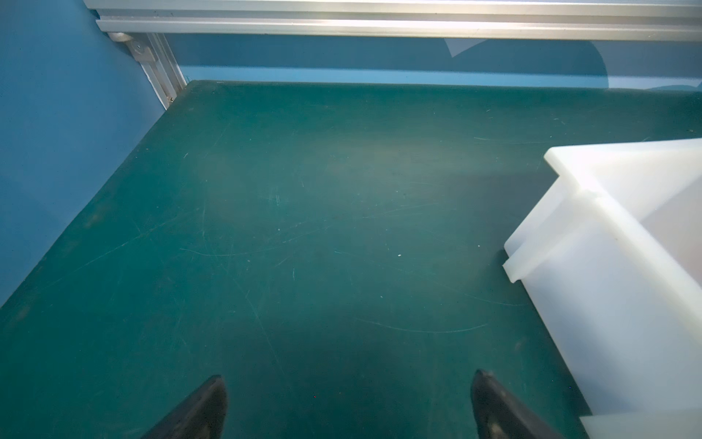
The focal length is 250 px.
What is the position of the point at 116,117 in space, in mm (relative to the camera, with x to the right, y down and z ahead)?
(-287, -138, 305)

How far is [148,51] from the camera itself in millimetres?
322

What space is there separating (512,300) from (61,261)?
333 mm

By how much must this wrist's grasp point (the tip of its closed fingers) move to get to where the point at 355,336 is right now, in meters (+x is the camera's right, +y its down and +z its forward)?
(0.006, 0.008, 0.061)

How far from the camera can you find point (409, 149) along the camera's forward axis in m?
0.261

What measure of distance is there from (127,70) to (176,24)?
0.319 feet

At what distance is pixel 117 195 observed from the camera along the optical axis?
0.227 metres

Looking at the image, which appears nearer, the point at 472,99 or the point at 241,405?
the point at 241,405

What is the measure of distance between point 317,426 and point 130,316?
0.140m

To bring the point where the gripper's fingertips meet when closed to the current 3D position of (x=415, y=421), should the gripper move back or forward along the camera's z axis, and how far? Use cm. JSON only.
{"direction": "forward", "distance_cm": 3.7}

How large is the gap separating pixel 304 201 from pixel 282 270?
0.065 metres

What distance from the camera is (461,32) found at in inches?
11.23

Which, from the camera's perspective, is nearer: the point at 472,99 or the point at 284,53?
the point at 472,99

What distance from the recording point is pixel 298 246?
193 mm

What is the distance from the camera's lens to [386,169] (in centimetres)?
24.3

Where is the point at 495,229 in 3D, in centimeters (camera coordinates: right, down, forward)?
(12.2, -0.4, 20.1)

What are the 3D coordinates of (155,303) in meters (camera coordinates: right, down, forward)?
(-0.131, 0.043, 0.168)

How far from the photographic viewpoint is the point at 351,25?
285 millimetres

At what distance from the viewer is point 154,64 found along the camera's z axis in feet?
1.103

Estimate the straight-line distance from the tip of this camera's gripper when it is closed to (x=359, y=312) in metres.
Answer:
0.070

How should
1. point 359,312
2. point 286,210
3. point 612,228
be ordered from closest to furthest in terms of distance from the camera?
point 612,228 → point 359,312 → point 286,210

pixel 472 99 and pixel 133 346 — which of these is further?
pixel 472 99

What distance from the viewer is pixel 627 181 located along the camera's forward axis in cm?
14.6

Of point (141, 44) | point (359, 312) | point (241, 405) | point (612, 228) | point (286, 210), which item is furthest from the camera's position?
point (141, 44)

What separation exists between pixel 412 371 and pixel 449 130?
244 millimetres

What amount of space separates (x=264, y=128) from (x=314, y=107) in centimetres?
6.9

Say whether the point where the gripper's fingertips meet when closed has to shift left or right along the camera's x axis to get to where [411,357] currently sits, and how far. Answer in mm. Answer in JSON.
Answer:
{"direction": "right", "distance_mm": 40}
